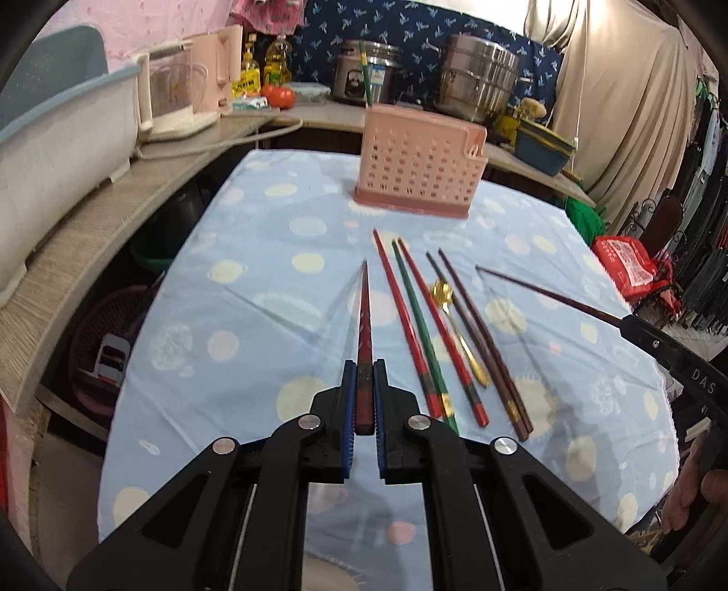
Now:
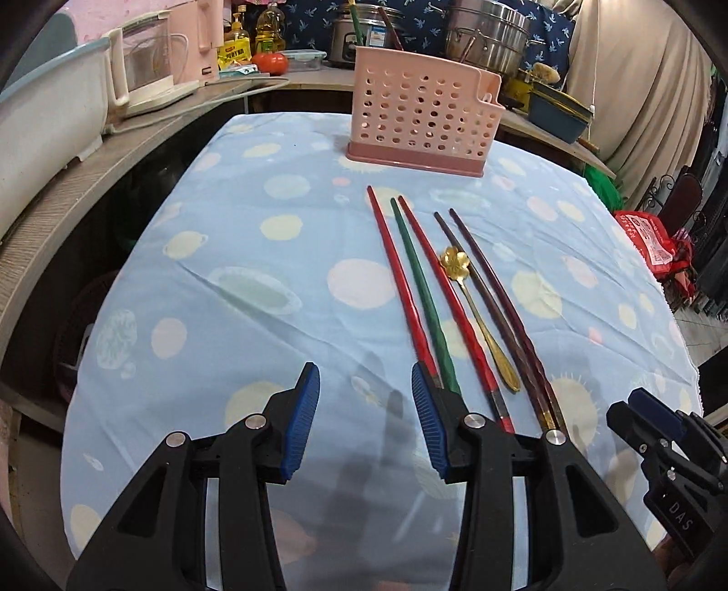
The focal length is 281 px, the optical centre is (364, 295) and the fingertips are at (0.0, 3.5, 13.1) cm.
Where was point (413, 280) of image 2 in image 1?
[410, 306]
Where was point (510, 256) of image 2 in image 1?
[485, 287]
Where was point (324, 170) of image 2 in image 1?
[336, 212]
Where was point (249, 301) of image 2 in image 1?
[288, 319]
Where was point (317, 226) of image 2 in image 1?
[335, 262]
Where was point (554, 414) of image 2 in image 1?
[517, 404]
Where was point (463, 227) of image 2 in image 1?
[448, 265]
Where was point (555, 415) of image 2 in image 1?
[518, 405]
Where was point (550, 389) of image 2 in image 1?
[514, 386]
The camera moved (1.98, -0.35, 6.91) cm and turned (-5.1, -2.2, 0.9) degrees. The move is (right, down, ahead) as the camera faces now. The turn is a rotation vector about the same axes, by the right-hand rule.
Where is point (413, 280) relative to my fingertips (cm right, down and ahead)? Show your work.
Same point in image 1: (410, 306)
Lens distortion: small
With the camera's turn undone = (410, 306) rotated by (5.1, 2.2, -0.9) degrees = (421, 280)
Parallax in x = 421 - 413 = 8 px, too small to triangulate
Depth by eye ~ 20.5 cm
Right of the camera = (x - centre x) * depth / focal length = (413 - 364) * 20.5 / 281 = 3.6 cm
Down from the camera = (y - centre y) * depth / focal length = (280 - 295) * 20.5 / 281 = -1.1 cm
From the fingertips = (right, down, depth) - fingertips = (3.6, -1.1, 20.5) - (0.0, 3.5, 13.1) = (3.6, -4.6, 7.4) cm
Between the fingers? no
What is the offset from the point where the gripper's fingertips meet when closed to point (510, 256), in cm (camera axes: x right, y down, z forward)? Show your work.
Same point in image 1: (485, 287)
Lens distortion: too large to triangulate
Depth by eye ~ 23.6 cm
Right of the camera ~ 13.7 cm
Down from the camera ~ -3.7 cm
From the fingertips = (right, down, depth) - fingertips = (13.7, -3.7, 23.6) - (0.0, 3.5, 13.1) = (13.7, -7.2, 10.5) cm
Between the fingers? no
